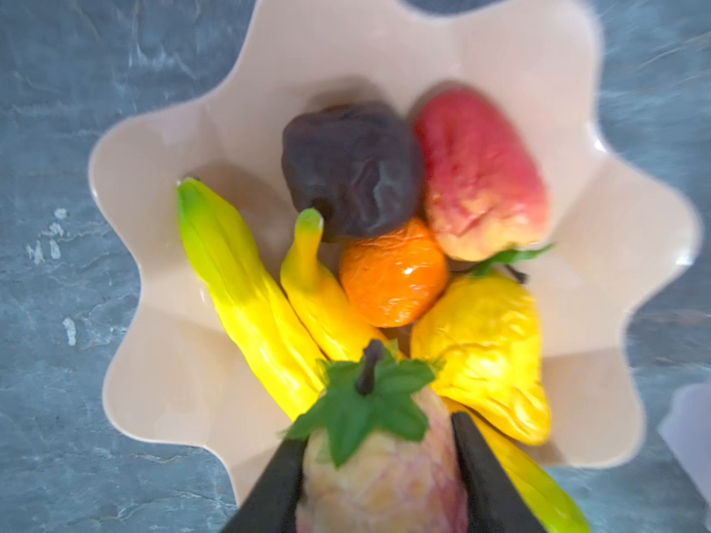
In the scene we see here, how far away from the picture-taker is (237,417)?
0.539 feet

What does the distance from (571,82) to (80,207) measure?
0.26 m

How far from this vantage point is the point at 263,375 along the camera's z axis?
0.503 ft

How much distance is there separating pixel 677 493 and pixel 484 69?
13.09 inches

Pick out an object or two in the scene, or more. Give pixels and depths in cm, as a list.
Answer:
- dish [615, 220]: 13.1 cm
- bananas [232, 286]: 13.6 cm
- dark purple fruit [351, 167]: 11.4 cm
- orange fruit [393, 276]: 14.5 cm
- strawberry [379, 466]: 6.3 cm

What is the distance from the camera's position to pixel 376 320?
15.4cm

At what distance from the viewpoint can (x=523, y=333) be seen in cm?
12.6

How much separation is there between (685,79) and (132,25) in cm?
32.1

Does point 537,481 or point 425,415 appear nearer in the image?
point 425,415

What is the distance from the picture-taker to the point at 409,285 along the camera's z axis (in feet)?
0.48

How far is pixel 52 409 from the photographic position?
0.21m

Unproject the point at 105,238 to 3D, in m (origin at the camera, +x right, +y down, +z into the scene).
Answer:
(-0.150, -0.016, 0.192)

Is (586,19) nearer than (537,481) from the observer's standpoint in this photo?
Yes

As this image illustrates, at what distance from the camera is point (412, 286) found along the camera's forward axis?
0.15 m

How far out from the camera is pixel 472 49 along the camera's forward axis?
121mm

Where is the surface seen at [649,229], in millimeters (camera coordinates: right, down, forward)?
(131, -15, 123)

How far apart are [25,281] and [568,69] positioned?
309 mm

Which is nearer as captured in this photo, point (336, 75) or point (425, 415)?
point (425, 415)
